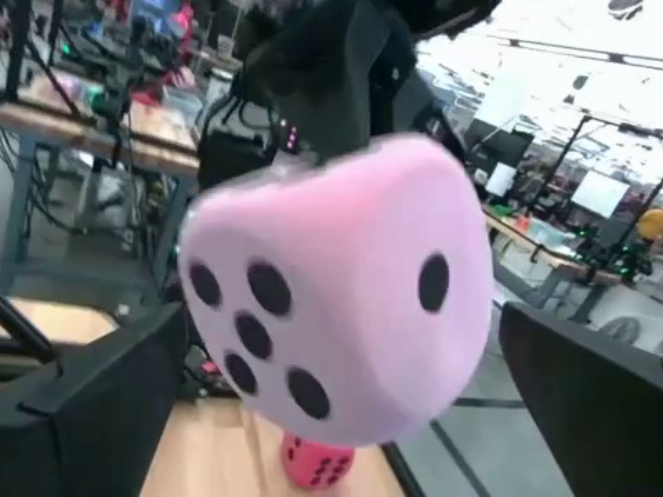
* **nearer of the point at (408,202) and the point at (141,287):** The point at (408,202).
* **camera-to-point at (141,377) distance:** 8.1 cm.
* **depth of the point at (104,229):** 227.8 cm.
* **shallower of the point at (8,323) and the point at (625,192):** The point at (8,323).
* **the point at (363,262) camera depth:** 11.8 cm.
* **d(the point at (141,377), the point at (8,323)):** 59.5 cm.
